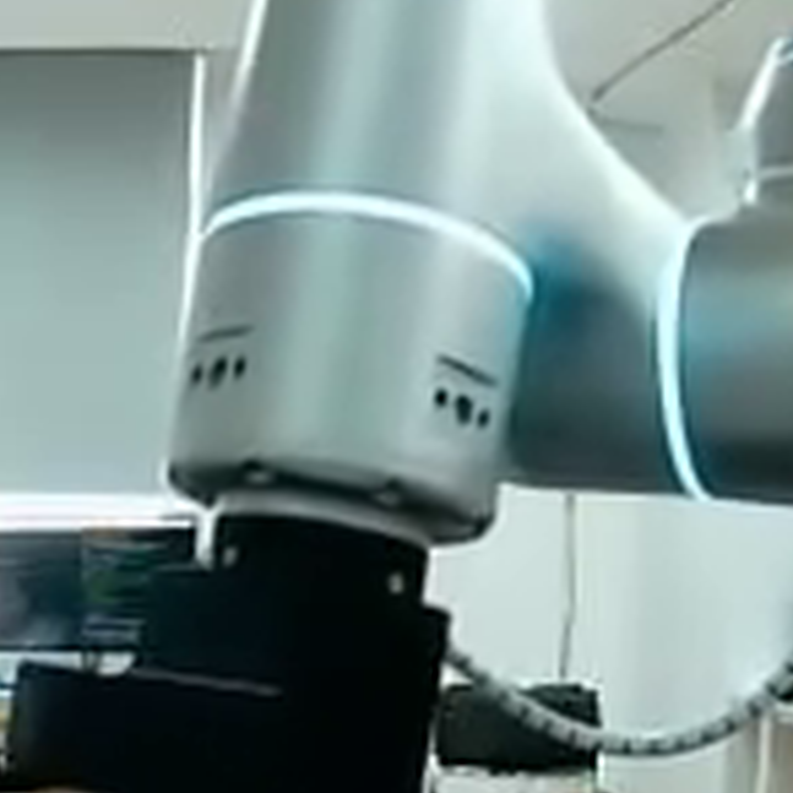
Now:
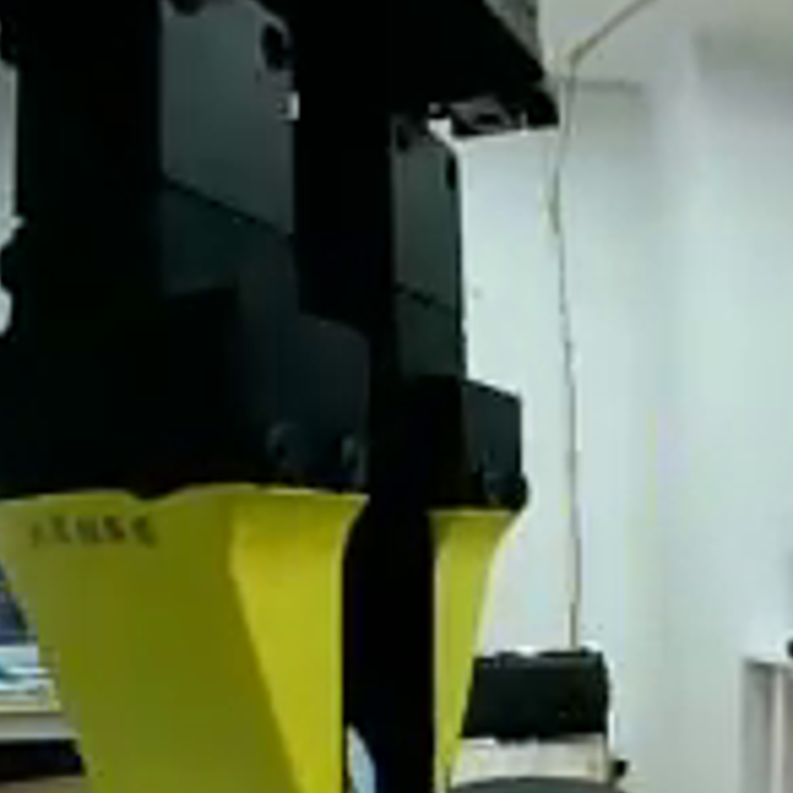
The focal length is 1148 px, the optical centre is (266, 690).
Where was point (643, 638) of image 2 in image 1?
[634, 678]
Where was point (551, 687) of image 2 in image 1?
[541, 720]
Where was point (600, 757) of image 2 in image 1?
[586, 792]
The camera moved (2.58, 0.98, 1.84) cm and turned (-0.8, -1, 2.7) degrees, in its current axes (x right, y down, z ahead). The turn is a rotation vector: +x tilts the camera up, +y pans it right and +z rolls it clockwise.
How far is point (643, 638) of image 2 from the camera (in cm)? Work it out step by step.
Same point in image 1: (634, 678)
Lens distortion: too large to triangulate
Depth by eye: about 299.0 cm
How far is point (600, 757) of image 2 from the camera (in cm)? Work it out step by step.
Same point in image 1: (586, 792)
Lens distortion: too large to triangulate
Depth by eye: about 223.8 cm
